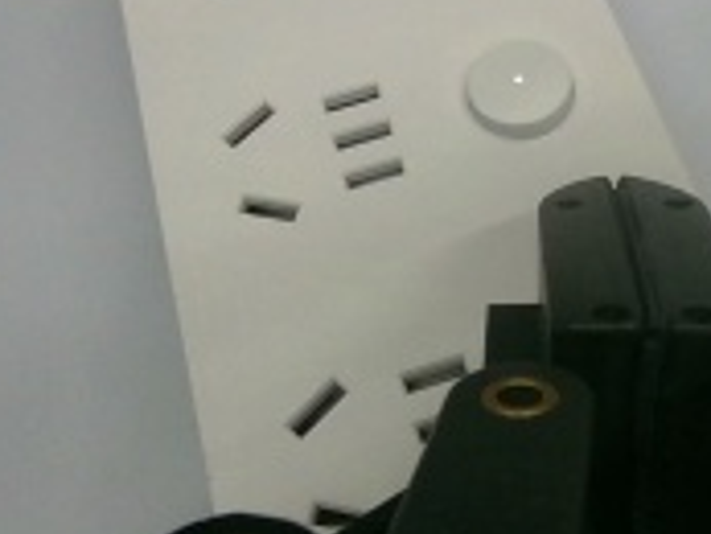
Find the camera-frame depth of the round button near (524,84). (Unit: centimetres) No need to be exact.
13 centimetres

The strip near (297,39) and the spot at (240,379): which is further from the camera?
the strip near (297,39)

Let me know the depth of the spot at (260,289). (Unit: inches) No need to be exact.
5 inches

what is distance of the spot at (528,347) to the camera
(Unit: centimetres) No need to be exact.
9 centimetres

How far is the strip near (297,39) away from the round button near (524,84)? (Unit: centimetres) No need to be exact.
4 centimetres

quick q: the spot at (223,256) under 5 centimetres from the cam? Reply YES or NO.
NO

